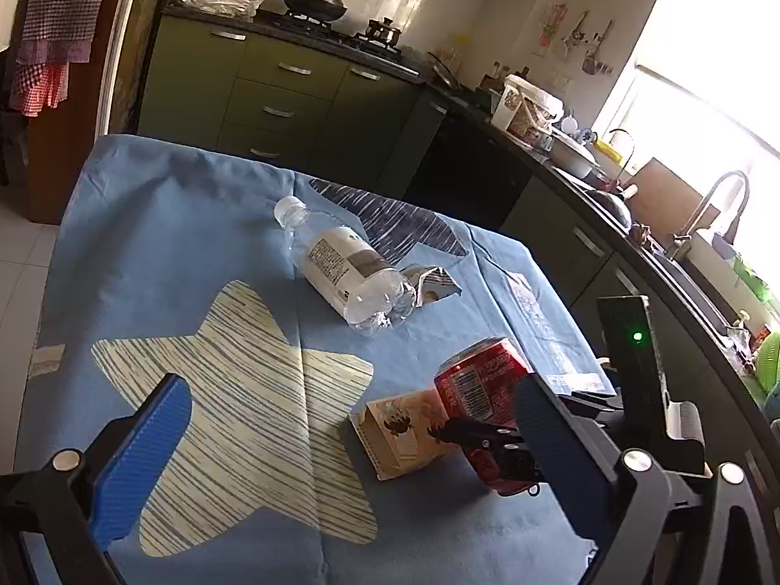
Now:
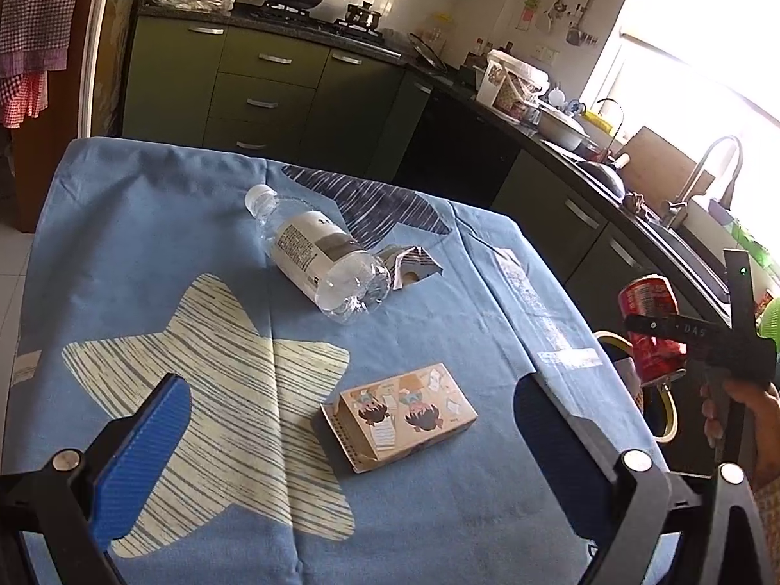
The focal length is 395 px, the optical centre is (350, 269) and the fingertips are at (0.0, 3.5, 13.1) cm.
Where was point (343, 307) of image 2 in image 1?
[370, 321]
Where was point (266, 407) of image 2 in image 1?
[295, 414]
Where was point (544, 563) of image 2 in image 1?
[547, 572]
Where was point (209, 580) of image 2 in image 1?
[238, 579]
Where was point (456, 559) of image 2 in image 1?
[468, 564]
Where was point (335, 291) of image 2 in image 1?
[363, 305]
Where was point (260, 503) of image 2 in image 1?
[289, 506]
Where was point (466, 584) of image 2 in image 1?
out of view
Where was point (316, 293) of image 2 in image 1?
[345, 307]
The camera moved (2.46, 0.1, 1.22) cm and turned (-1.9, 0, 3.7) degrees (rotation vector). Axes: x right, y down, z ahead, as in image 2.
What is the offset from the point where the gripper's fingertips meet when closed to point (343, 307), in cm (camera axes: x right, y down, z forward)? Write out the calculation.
Same point in image 1: (370, 321)
Lens distortion: small
Without the rotation = (370, 321) rotated by (1.9, 0, -3.7) degrees = (373, 306)
Shift in x = 373 - 343 = 30 px
Pixels from centre = 373 - 350 = 23 px
Depth = (focal length * move right - pixels from centre * move ahead) / shift = (395 * 2.46 - 23 * 1.22) / 30 = (971.7 - 28.06) / 30 = 943.64 / 30 = 31.5 cm
Right of the camera = (x - centre x) * depth / focal length = (343 - 350) * 31.5 / 395 = -0.6 cm
Down from the camera = (y - centre y) * depth / focal length = (307 - 269) * 31.5 / 395 = 3.0 cm
Offset = (right, down, depth) - fingertips = (-0.6, 3.0, 31.5) - (0.0, 3.5, 13.1) = (-0.6, -0.5, 18.4) cm
Between the fingers? no
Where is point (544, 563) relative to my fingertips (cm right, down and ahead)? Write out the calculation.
Same point in image 1: (547, 572)
Lens distortion: too large to triangulate
Depth: about 20.1 cm
Right of the camera: about 14.1 cm
Down from the camera: about 21.4 cm
Offset = (right, down, depth) - fingertips = (14.1, 21.4, 20.1) - (0.0, 3.5, 13.1) = (14.1, 17.9, 7.0) cm
Between the fingers? no
